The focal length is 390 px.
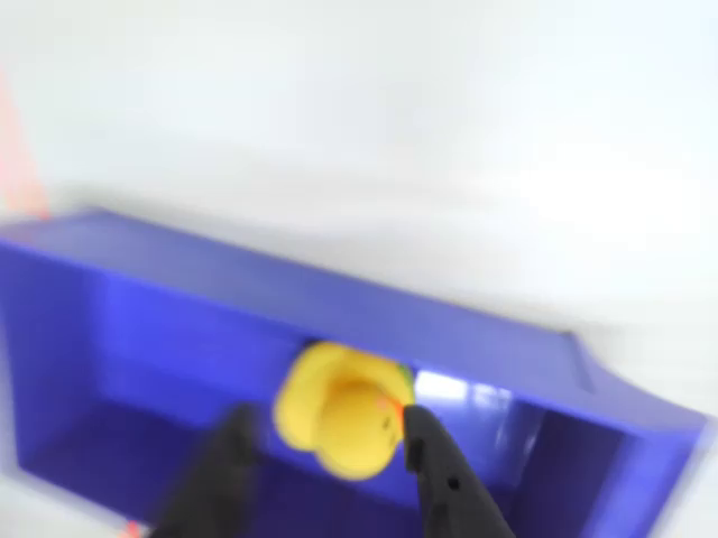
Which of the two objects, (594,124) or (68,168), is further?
(68,168)

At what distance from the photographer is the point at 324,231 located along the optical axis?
19.7cm

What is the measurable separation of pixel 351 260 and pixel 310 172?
4.9cm

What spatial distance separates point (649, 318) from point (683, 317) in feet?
0.04

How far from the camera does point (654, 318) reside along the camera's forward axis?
0.16 metres

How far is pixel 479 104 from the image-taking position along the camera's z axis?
170 mm

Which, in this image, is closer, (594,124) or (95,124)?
(594,124)

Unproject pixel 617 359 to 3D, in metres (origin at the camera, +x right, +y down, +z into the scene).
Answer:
(0.126, 0.028, 0.170)

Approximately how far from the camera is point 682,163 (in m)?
0.15

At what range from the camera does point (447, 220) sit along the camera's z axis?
0.593 ft

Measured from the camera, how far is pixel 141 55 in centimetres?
20.6

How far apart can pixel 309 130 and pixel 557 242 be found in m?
0.12

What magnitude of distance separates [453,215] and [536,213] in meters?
0.03

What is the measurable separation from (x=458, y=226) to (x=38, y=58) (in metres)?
0.26

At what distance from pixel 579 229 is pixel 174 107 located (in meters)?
0.21

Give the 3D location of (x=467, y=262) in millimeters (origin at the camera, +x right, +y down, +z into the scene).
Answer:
(65, -15, 181)

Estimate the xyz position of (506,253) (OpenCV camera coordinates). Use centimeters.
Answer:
(8.1, -1.8, 17.6)

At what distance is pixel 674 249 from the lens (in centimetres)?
15.9

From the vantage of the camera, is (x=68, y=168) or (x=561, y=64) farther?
(x=68, y=168)

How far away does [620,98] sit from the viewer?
0.15 meters

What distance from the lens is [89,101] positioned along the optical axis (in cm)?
22.0
